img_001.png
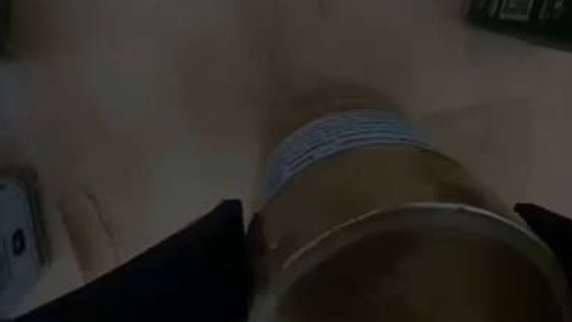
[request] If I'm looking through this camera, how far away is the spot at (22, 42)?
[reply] About 16.7 centimetres.
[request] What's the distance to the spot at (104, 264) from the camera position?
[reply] About 19.6 centimetres.
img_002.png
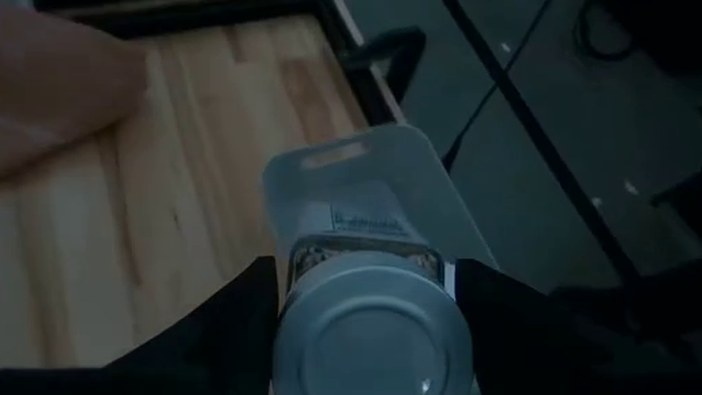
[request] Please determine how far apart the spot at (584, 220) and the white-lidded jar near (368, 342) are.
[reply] About 164.1 centimetres.
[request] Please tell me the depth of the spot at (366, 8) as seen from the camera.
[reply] About 180.8 centimetres.
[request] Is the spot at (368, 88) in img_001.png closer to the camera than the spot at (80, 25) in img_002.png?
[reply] Yes.
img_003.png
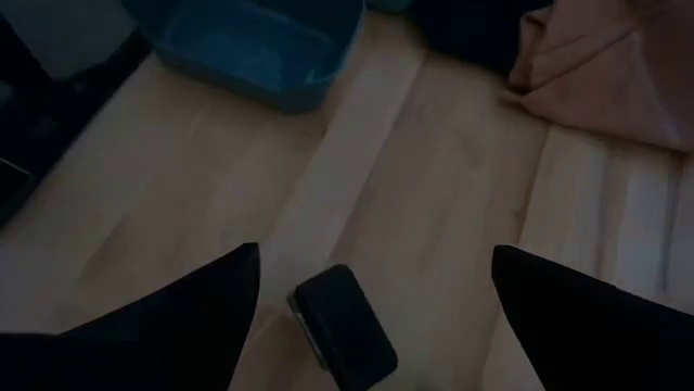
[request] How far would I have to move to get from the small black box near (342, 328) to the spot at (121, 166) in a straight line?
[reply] About 19.5 centimetres.
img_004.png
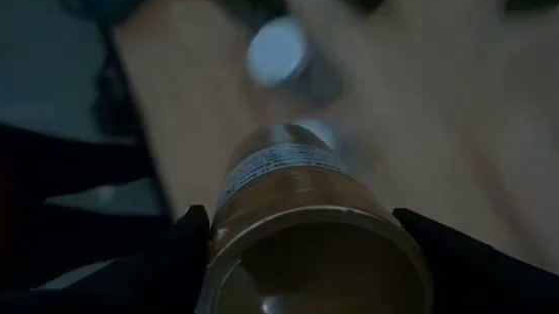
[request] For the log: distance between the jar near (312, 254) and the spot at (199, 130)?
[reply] About 34.4 centimetres.
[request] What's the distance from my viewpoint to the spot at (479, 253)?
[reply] About 7.3 centimetres.
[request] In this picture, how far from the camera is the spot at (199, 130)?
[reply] About 41.0 centimetres.
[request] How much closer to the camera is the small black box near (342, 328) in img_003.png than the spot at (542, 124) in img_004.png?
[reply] 10.3 centimetres.
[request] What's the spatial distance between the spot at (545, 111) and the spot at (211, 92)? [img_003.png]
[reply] About 29.8 centimetres.
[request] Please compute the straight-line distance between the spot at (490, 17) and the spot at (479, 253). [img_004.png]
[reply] About 29.1 centimetres.
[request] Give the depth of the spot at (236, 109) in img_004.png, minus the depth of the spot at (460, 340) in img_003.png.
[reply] 12.8 centimetres.
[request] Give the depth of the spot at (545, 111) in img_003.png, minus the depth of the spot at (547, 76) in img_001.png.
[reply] 15.4 centimetres.
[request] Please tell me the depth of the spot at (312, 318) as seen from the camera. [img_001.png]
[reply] About 7.9 centimetres.
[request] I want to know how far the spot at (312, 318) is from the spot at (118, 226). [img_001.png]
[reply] About 13.1 centimetres.
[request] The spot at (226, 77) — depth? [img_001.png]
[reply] About 17.3 centimetres.
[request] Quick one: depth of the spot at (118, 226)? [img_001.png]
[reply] About 19.1 centimetres.
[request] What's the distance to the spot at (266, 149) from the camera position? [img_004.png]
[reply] About 11.3 centimetres.
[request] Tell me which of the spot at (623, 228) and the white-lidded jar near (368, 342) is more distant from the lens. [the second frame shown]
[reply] The spot at (623, 228).
